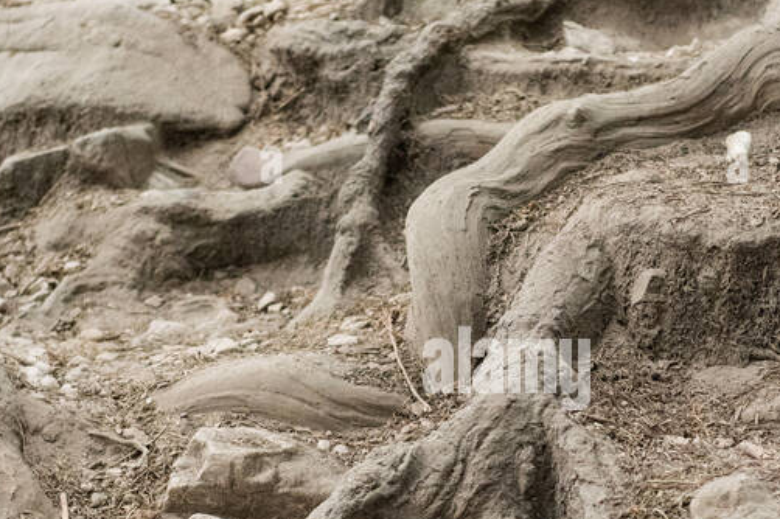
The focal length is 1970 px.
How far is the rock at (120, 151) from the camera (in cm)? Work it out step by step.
Opposite edges: (69, 153), (161, 153)
Physical size: about 37.8 cm
Size in the image = 161 - 69 = 92 px
Distance = focal length * physical size / size in the image = 1970 * 37.8 / 92 = 809.4 cm
